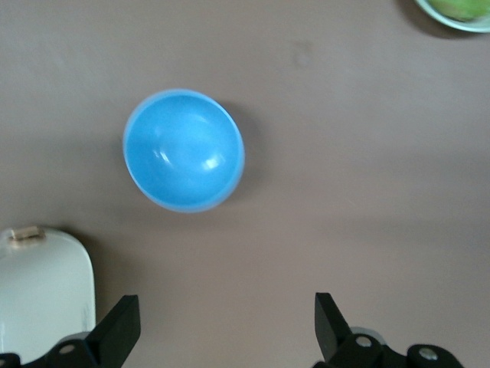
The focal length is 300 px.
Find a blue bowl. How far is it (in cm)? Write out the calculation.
Position in the image: (184, 152)
Opposite edges: (184, 90), (184, 211)
Span in the image = 211 - 90 = 121 px
True span ≈ 14.0 cm
Distance = focal length × true span / span in the image = 300 × 14.0 / 121 = 34.7 cm
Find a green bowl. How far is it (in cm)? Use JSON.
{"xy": [472, 24], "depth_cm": 32.9}
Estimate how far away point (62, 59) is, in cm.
36.5
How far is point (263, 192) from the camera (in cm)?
39.9
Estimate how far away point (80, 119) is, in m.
0.383
